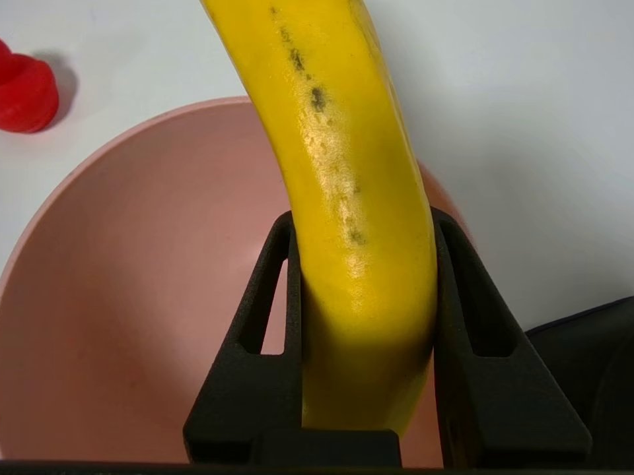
[request] In this picture, how far from the camera is the banana at pixel column 346, row 198, in cm? Leave out the unit.
[reply] 8
[request] In this picture, how far from the camera is the pink bowl at pixel column 128, row 297, in cm? Leave out the unit.
[reply] 17
[request] In this picture, how far from the camera is pixel column 301, row 53, in cm? Leave out the unit.
[reply] 8
[request] In this picture, how far from the camera is pixel column 541, row 165, in cm? Leave out the unit.
[reply] 22
[request] In this picture, how far from the camera is pixel column 340, row 237, in cm? Leave out the unit.
[reply] 9
[request] In this picture, how far from the camera is pixel column 107, row 251, in cm? Leave out the unit.
[reply] 16
[request] What's the depth of pixel column 203, row 135 in this frame, in cm? Leave out the unit.
[reply] 16
